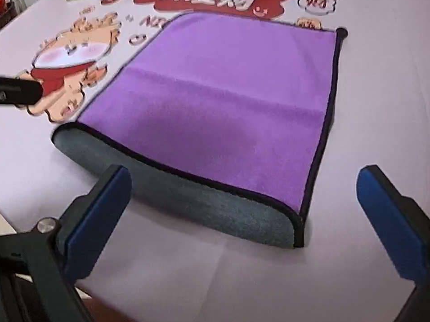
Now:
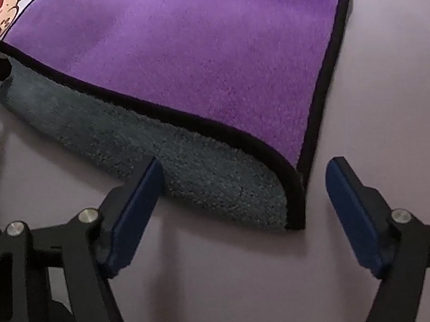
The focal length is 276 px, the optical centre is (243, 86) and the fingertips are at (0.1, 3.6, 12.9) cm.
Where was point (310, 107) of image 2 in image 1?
[305, 184]
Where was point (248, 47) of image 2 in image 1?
[271, 150]
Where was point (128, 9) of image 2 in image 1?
[188, 117]
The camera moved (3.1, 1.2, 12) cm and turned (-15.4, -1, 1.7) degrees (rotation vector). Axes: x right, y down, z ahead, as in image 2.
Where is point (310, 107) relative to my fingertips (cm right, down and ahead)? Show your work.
In image 1: (305, 184)
Lens distortion: small
With the camera's turn undone = (305, 184) rotated by (15.4, 1, -1.7) degrees = (308, 104)
Shift in y = 104 − 107 = -3 px, too small to triangulate
Depth by eye ≈ 14.7 cm
Right of the camera = (x − centre x) × depth / focal length = (310 − 243) × 14.7 / 276 = 3.6 cm
Down from the camera = (y − centre y) × depth / focal length = (107 − 86) × 14.7 / 276 = 1.1 cm
From the fingertips = (right, down, depth) − fingertips = (3.6, 1.1, 14.7) − (0.1, 3.6, 12.9) = (3.5, -2.5, 1.8) cm
Between the fingers? no
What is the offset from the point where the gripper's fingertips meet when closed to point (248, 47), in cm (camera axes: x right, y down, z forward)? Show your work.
In image 1: (271, 150)
Lens distortion: small
With the camera's turn undone = (271, 150) rotated by (15.4, 1, -1.7) degrees = (276, 74)
Shift in x = 276 − 248 = 28 px
Pixels from centre = 276 − 243 = 33 px
Depth = (focal length × move right − pixels from centre × move ahead) / shift = (276 × 3.1 − 33 × 12) / 28 = (855.6 − 396) / 28 = 459.6 / 28 = 16.4 cm
Right of the camera = (x − centre x) × depth / focal length = (248 − 243) × 16.4 / 276 = 0.3 cm
Down from the camera = (y − centre y) × depth / focal length = (47 − 86) × 16.4 / 276 = -2.3 cm
From the fingertips = (right, down, depth) − fingertips = (0.3, -2.3, 16.4) − (0.1, 3.6, 12.9) = (0.2, -5.9, 3.5) cm
Between the fingers? no
